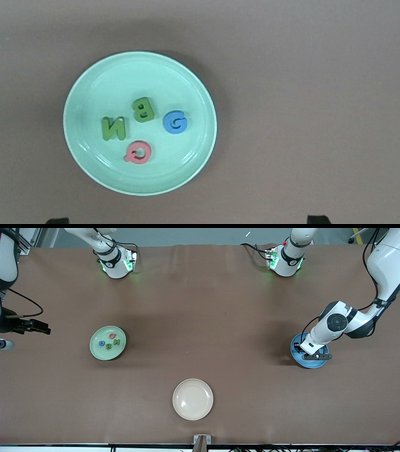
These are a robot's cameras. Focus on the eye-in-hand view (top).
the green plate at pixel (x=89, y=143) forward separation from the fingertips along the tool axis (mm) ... 369
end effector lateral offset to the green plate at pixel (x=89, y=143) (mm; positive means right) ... -155
